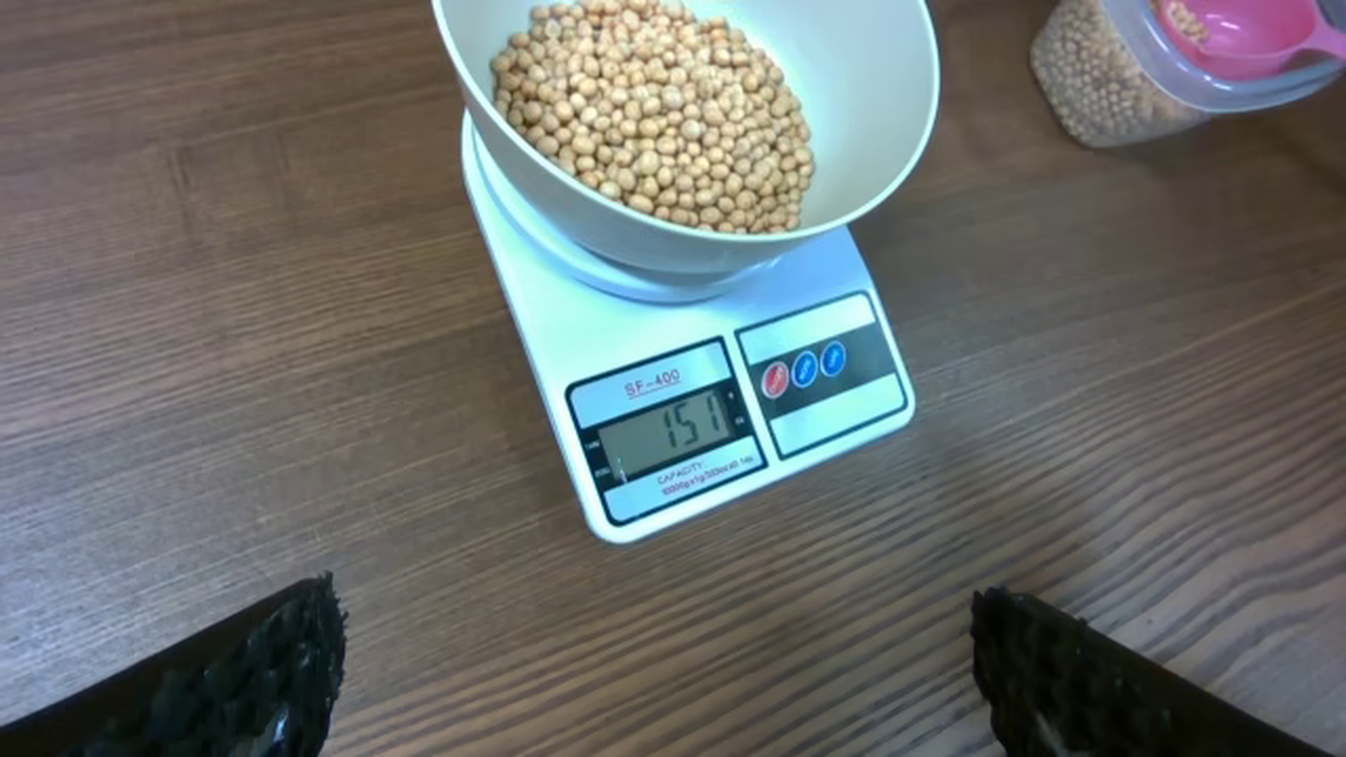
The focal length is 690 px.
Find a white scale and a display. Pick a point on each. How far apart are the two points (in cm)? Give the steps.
White scale: at (722, 379), depth ≈ 27.1 cm
Display: at (680, 427), depth ≈ 26.3 cm
Gap across the image ≈ 2.5 cm
Depth gap = 27.1 − 26.3 = 0.8 cm
Straight-line distance = √(gap across the image² + depth gap²) = √(2.5² + 0.8²) = 2.6 cm
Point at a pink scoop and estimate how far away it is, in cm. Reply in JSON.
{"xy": [1241, 53], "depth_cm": 34.3}
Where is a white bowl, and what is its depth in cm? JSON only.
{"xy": [852, 51], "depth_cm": 26.3}
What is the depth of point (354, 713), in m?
0.226
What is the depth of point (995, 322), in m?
0.339
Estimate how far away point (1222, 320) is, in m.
0.381
